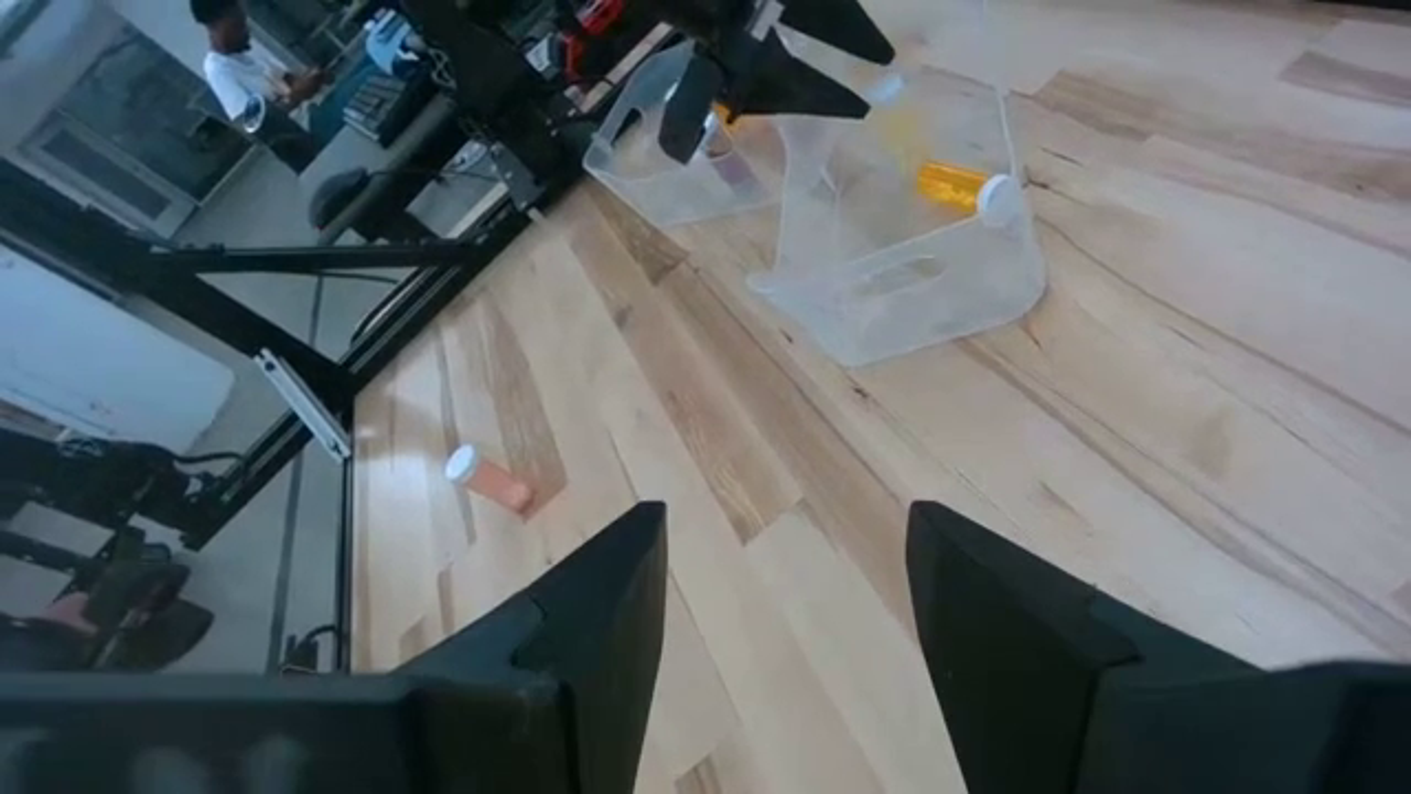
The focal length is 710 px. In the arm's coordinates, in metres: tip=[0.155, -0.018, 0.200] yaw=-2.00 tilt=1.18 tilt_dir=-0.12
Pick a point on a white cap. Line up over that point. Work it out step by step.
White cap: pixel (464, 459)
Spot straight below the gripper: (1115, 788)
Offset right in the image ≈ -0.322 m
Offset up in the image ≈ 0.231 m
Image right, in the arm's axes = (cos(yaw), sin(yaw)) = (cos(-2.00), sin(-2.00)) = (-0.416, -0.909)
Image up, in the arm's axes = (-sin(yaw), cos(yaw)) = (0.909, -0.416)
Move = offset right · image right + offset up · image up = -0.322 · (-0.416, -0.909) + 0.231 · (0.909, -0.416) = (0.344, 0.197) m
Goal = tip + move = (0.155, -0.018) + (0.344, 0.197) = (0.499, 0.179) m
Length of the move = √(0.344² + 0.197²) = 0.396 m
Already lined up (within 0.02 m)? 0.396 ≥ 0.02, so no
